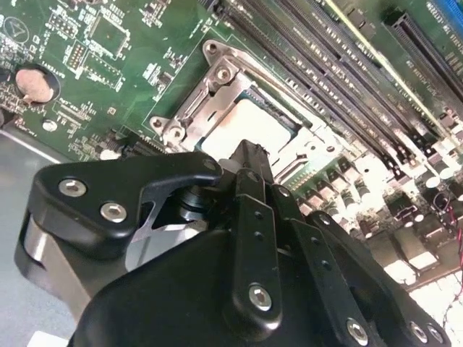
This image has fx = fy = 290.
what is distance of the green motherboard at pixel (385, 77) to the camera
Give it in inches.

6.0 inches.

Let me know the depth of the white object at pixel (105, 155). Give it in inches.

6.9 inches.

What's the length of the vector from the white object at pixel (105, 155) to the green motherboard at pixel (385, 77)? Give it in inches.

6.5 inches.

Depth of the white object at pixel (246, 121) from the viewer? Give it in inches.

6.6 inches.

